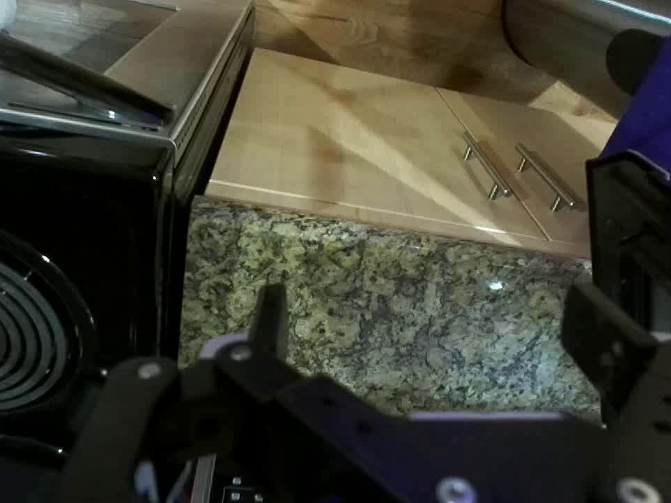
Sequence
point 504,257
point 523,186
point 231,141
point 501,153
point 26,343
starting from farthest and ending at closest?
point 501,153
point 523,186
point 231,141
point 504,257
point 26,343

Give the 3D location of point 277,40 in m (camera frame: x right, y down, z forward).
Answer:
(-0.109, -0.398, 0.964)

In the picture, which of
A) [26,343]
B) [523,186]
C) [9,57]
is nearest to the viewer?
[9,57]

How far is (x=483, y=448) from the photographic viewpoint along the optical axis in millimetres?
88

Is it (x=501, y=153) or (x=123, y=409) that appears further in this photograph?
(x=501, y=153)

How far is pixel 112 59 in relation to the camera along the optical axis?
0.505m

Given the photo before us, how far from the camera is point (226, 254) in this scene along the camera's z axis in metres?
0.470

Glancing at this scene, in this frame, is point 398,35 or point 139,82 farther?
point 398,35

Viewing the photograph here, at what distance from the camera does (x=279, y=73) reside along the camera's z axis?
822mm

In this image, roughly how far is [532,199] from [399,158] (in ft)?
0.550

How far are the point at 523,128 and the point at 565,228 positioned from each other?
1.189ft

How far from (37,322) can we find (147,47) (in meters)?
0.322

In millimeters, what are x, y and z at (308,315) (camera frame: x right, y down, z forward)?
(-27, 64, 514)

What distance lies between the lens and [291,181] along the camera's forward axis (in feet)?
1.719

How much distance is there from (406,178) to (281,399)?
52.4cm

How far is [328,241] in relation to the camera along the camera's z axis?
46.8 centimetres

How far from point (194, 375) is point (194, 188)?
1.231ft

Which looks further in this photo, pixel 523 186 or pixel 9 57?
pixel 523 186

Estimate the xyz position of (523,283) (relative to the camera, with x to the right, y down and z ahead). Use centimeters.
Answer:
(18.6, 3.2, 50.9)

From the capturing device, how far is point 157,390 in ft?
0.328

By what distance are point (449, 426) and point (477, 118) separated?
834 millimetres

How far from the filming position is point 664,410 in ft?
0.294

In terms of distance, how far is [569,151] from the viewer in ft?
2.689
